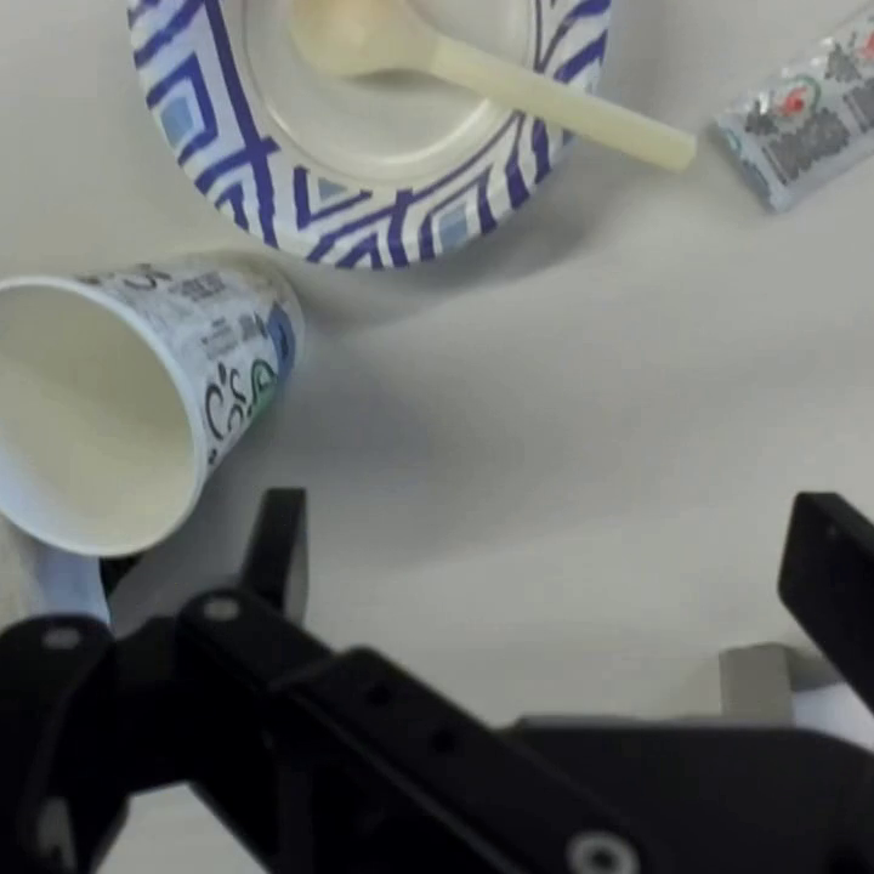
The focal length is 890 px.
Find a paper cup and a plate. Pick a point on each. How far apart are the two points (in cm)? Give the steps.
Paper cup: pixel (112, 372), depth ≈ 30.1 cm
Plate: pixel (372, 168), depth ≈ 30.5 cm
Difference across the image ≈ 11.2 cm
Depth difference = 30.5 - 30.1 = 0.4 cm
Total distance = sqrt(difference across the image^2 + depth difference^2) = sqrt(11.2^2 + 0.4^2) = 11.2 cm
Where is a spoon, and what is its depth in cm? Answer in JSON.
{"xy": [361, 38], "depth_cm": 29.5}
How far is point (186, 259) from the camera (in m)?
0.312
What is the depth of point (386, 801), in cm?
8.1
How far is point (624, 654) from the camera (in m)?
0.367
